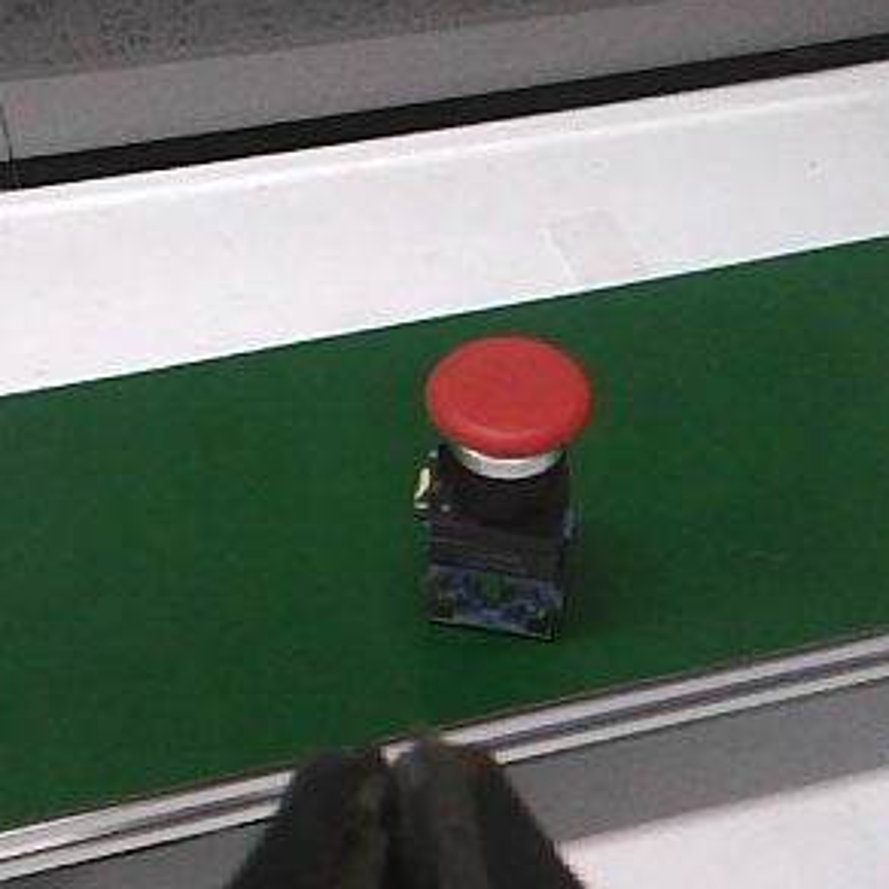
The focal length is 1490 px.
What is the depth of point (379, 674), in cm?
37.7
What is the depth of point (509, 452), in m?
0.339
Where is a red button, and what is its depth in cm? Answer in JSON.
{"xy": [506, 397], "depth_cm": 34.5}
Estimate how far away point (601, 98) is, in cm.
67.4
